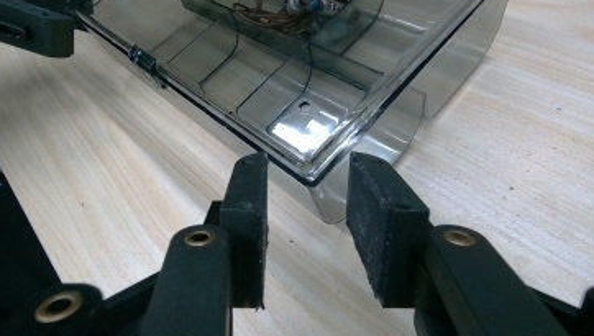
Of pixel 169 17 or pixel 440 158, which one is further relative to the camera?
pixel 169 17

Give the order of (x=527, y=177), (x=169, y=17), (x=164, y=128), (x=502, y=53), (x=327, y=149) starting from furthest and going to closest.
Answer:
1. (x=169, y=17)
2. (x=164, y=128)
3. (x=502, y=53)
4. (x=527, y=177)
5. (x=327, y=149)

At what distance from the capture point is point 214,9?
20.8 cm

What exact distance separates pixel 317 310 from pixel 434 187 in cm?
6.6

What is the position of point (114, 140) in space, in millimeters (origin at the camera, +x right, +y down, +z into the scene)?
(-108, -16, 203)

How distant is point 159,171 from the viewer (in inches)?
7.21

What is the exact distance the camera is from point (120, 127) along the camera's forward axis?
8.19 inches

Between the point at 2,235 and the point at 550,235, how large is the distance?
1.179 ft

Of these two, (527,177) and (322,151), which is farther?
(527,177)

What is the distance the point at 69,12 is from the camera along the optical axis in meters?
0.194

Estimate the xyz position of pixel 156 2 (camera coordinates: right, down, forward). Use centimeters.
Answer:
(-9.0, -10.6, 22.0)

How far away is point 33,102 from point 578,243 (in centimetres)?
31.6

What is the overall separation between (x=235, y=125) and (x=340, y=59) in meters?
0.060

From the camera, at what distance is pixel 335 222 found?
0.446ft

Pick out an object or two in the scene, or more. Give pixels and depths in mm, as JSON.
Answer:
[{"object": "box", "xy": [301, 61], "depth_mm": 182}]

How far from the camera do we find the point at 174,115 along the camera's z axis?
201 mm

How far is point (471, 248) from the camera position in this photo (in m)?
0.067

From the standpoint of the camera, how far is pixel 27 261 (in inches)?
10.26
